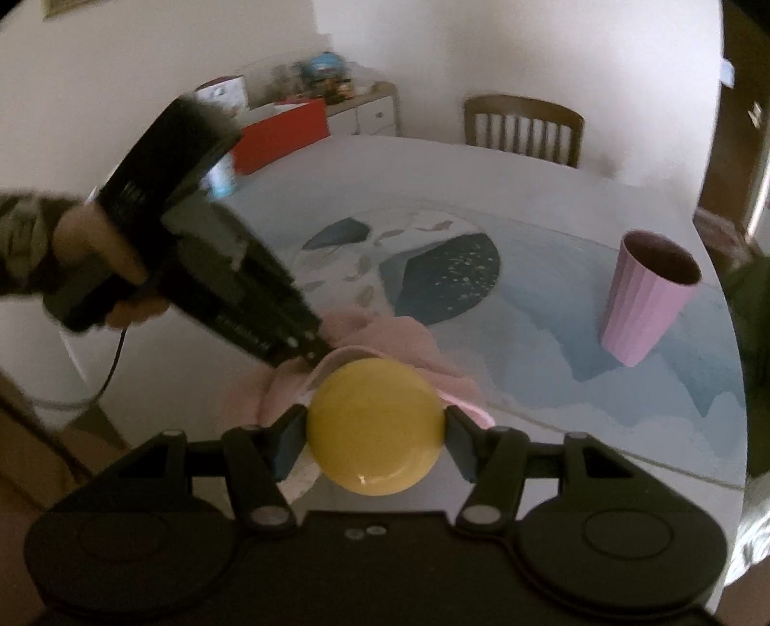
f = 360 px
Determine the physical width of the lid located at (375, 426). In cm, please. About 5.0cm, judging by the image.
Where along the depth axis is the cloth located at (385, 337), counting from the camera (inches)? The depth is 9.3in.
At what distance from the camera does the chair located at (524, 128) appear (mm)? Close to 1146mm.
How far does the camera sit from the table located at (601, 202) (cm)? It's about 49.3cm away.
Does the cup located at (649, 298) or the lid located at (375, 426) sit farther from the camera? The cup.
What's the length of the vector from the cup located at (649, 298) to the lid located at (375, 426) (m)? Roughly 0.237m in a straight line.
